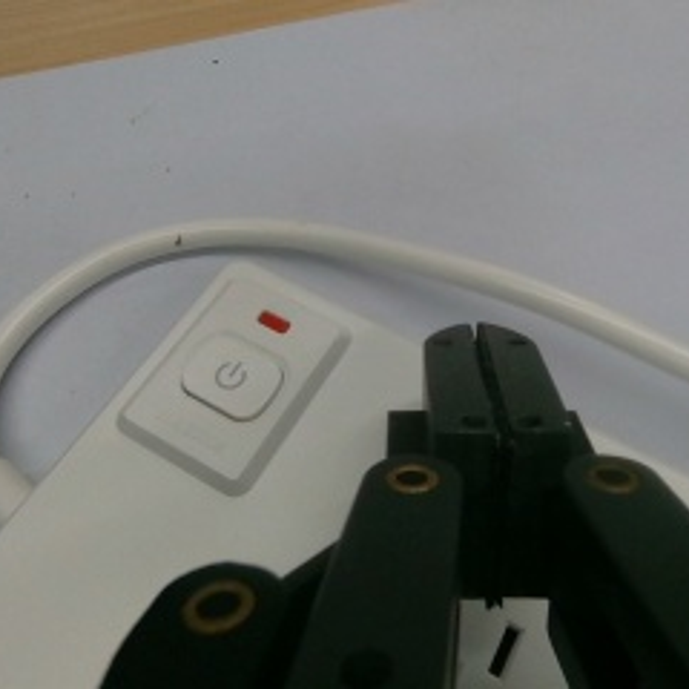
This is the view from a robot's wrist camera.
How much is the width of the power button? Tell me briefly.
Width-wise, the power button comes in at 1.8 cm.
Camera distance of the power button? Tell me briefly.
The range from the camera to the power button is 11.7 cm.
